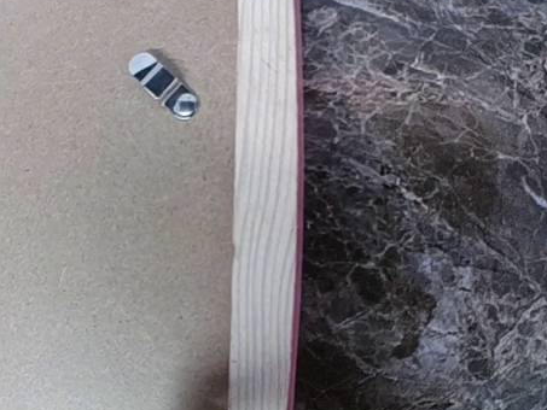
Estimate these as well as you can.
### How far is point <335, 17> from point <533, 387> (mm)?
approx. 123 millimetres

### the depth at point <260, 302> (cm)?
approx. 9 centimetres

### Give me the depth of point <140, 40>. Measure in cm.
approx. 12 centimetres

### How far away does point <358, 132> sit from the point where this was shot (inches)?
approx. 4 inches

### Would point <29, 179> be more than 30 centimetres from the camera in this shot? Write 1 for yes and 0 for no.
0

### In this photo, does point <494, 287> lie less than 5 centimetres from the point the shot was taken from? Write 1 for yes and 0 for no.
0

